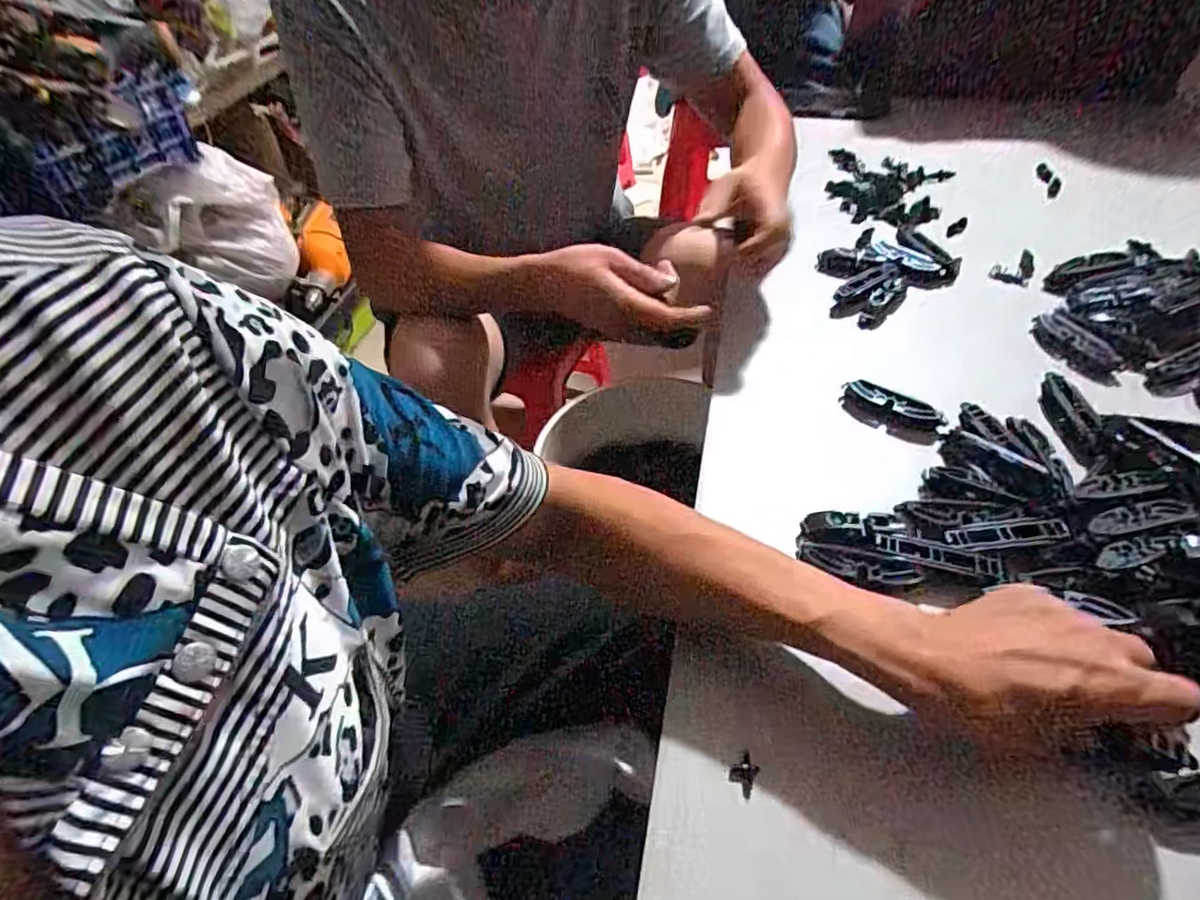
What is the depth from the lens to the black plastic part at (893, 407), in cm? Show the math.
Opposite edges: (841, 393), (947, 433)
Actual size across the line of sight ~ 9.2 cm
Apparent size = sqrt((947 - 841)**2 + (433 - 393)**2) = 113 px
Focal length ~ 600 px
Distance from the camera = focal length * actual size / apparent size = 600 * 9.2 / 113 = 48.8 cm
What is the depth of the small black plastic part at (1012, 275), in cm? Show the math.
Opposite edges: (988, 272), (1034, 272)
Actual size across the line of sight ~ 4.8 cm
Apparent size = 1034 - 988 = 46 px
Distance from the camera = focal length * actual size / apparent size = 600 * 4.8 / 46 = 62.6 cm
